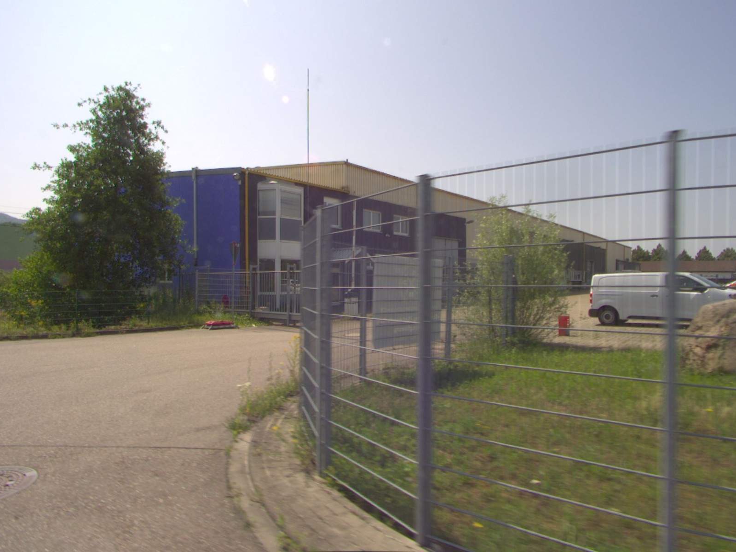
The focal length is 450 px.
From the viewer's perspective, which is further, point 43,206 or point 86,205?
point 43,206

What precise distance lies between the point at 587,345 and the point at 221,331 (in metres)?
10.8

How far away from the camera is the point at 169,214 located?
20.6 meters

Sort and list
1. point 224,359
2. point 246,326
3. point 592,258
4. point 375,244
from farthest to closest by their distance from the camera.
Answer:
point 592,258 → point 375,244 → point 246,326 → point 224,359

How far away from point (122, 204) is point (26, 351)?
1003cm

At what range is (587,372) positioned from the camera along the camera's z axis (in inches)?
334

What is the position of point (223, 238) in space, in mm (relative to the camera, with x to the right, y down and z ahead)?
(-7014, -1746, 21797)

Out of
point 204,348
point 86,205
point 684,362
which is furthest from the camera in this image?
point 86,205

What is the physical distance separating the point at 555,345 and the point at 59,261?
1823 centimetres

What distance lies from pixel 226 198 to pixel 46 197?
718 centimetres

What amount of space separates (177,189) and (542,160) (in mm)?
25411

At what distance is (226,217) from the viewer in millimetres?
21620

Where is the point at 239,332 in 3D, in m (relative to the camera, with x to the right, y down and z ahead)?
(-4.12, 1.75, 14.35)

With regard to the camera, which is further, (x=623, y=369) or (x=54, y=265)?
(x=54, y=265)

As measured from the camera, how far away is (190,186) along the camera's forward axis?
77.9 feet

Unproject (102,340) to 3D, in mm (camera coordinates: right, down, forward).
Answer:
(-7187, 1687, 12026)

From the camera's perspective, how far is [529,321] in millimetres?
11416

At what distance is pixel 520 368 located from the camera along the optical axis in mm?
8539

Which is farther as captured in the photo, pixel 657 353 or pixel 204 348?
pixel 204 348

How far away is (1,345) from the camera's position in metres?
11.1

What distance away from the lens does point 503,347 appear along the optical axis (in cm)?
1062

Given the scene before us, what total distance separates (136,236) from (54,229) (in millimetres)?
3125

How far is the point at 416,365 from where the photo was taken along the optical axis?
8119 mm
